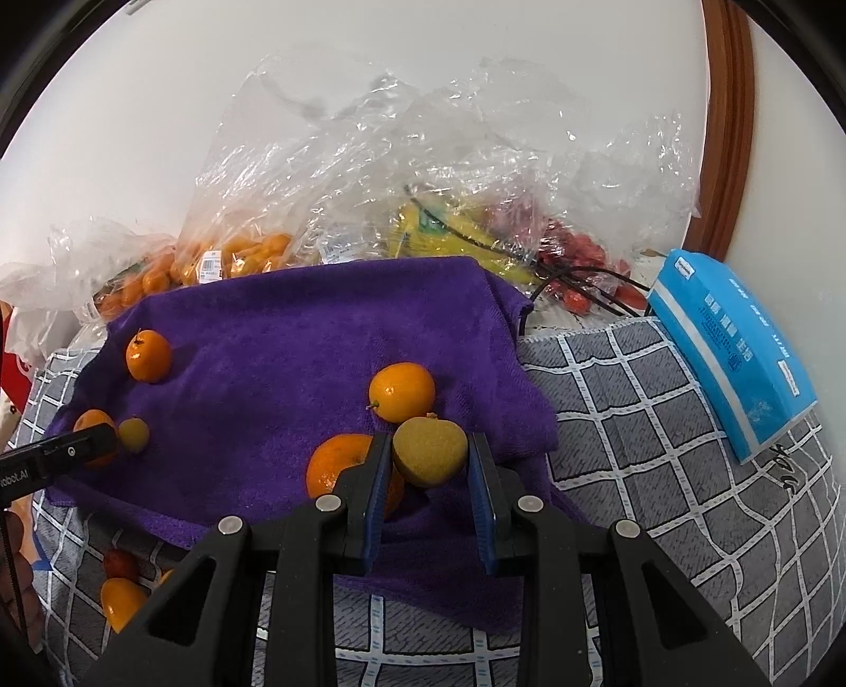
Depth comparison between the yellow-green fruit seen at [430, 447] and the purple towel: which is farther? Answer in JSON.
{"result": "purple towel"}
